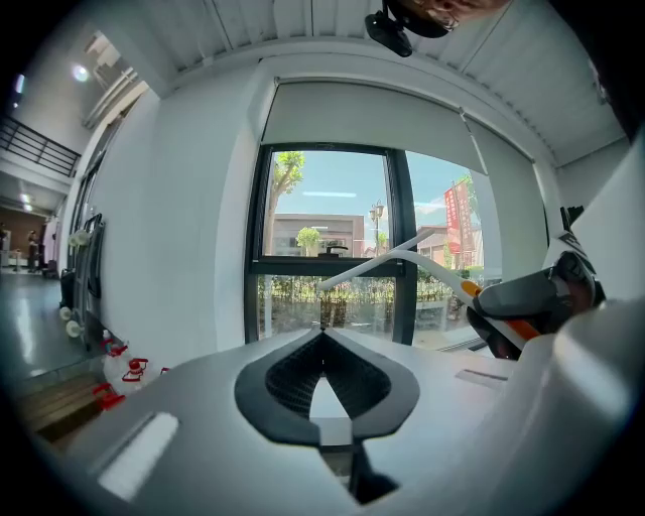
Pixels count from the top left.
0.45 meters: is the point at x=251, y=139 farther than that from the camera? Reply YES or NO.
YES
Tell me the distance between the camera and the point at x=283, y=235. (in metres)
0.837
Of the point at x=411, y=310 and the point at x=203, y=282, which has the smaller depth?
point at x=203, y=282
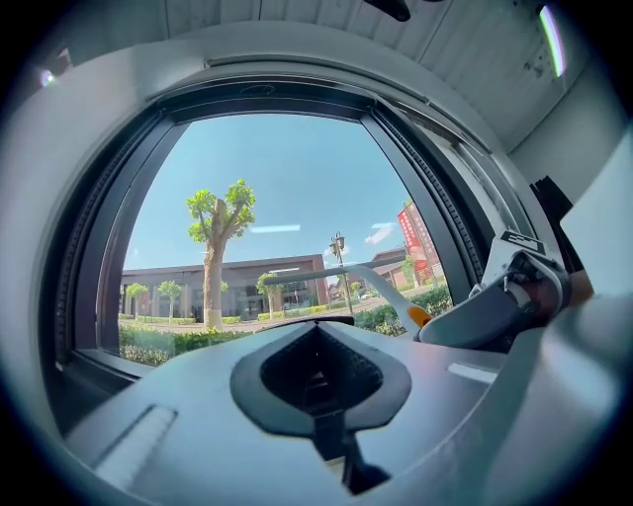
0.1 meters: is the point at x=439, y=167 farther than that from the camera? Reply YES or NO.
YES
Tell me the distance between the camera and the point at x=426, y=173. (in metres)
0.288
